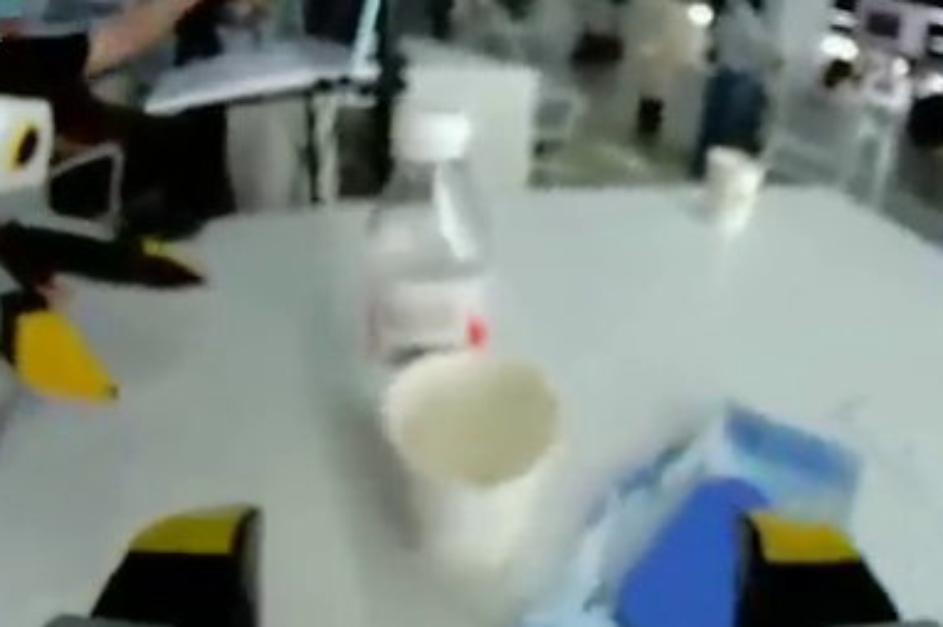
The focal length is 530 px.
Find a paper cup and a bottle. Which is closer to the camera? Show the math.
Paper cup: pixel (467, 413), depth: about 23.1 cm
Bottle: pixel (428, 250), depth: about 21.0 cm
Compare the depths: 21.0 < 23.1
Closer: bottle
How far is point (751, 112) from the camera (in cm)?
296.3
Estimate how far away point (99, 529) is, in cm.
19.1
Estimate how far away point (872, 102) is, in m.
2.472
